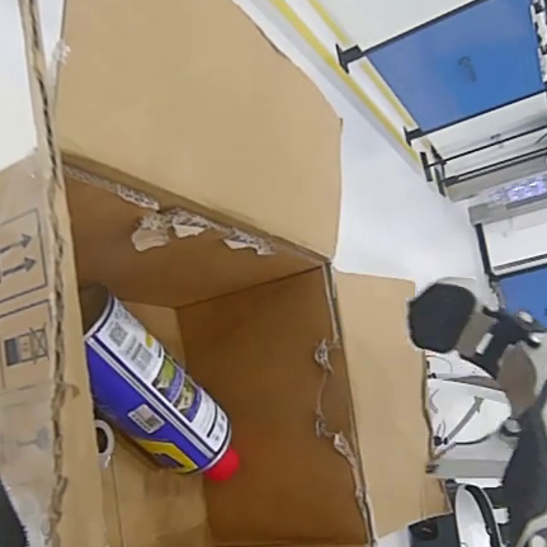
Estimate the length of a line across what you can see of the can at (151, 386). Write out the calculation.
Actual size ≈ 6.4 cm
Opposite edges: (113, 424), (178, 361)
Size in pixels = √((178 - 113)² + (424 - 361)²) = 91 px
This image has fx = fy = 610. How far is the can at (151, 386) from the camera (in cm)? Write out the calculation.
Depth = focal length × actual size / size in pixels = 610 × 6.4 / 91 = 42.9 cm
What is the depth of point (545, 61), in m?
3.71
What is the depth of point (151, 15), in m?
0.28
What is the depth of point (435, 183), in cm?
503.4
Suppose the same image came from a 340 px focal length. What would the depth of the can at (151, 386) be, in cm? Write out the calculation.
Depth = focal length × actual size / size in pixels = 340 × 6.4 / 91 = 23.9 cm
